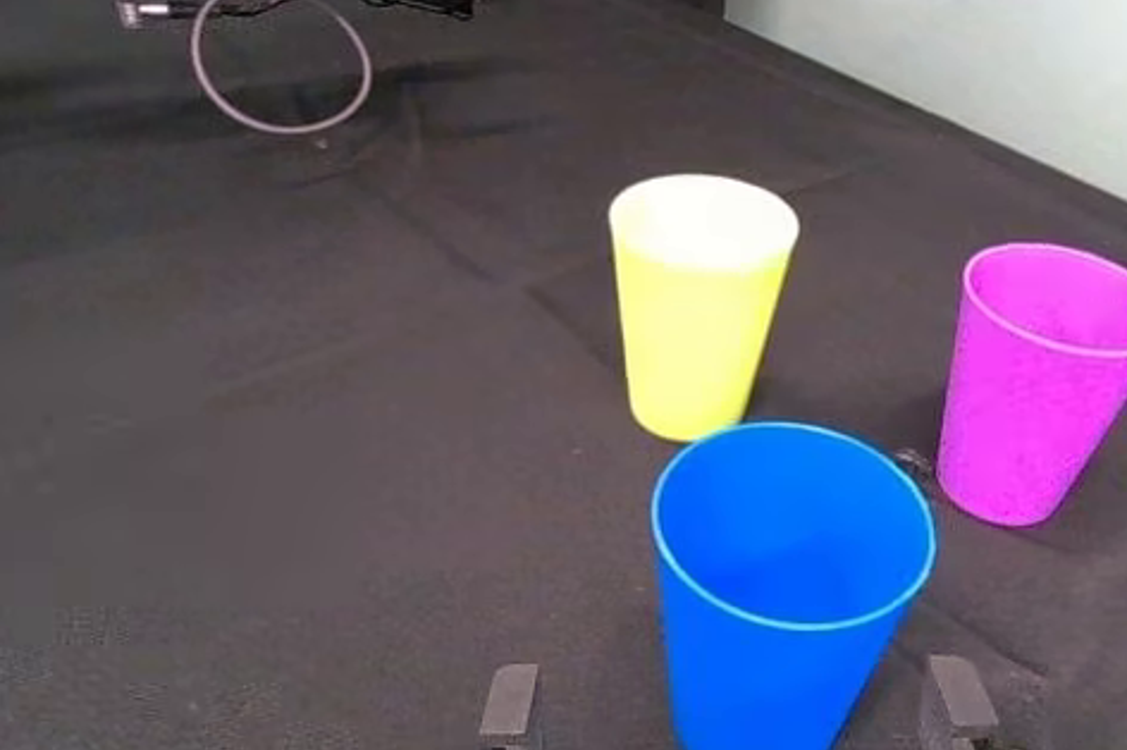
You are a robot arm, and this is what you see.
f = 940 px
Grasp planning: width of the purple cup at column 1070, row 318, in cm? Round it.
6 centimeters
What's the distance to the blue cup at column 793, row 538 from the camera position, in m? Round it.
0.25 meters
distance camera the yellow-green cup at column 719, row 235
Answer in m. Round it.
0.35 meters
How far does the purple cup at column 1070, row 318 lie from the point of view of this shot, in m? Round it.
0.33 meters
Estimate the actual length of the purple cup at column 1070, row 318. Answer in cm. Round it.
9 centimeters
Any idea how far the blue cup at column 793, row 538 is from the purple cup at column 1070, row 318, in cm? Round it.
15 centimeters
